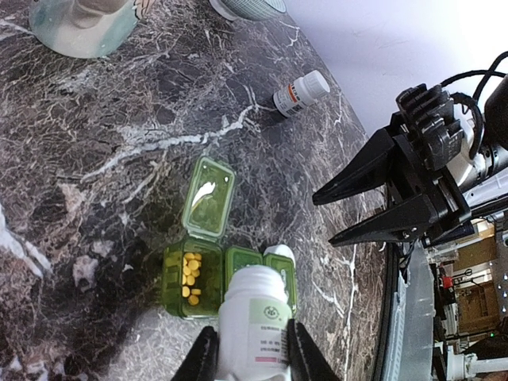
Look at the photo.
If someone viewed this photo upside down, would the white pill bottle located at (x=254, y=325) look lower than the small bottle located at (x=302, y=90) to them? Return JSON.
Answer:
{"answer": "no"}
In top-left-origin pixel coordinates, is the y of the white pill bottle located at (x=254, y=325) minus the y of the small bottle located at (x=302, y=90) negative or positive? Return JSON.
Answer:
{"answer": "positive"}
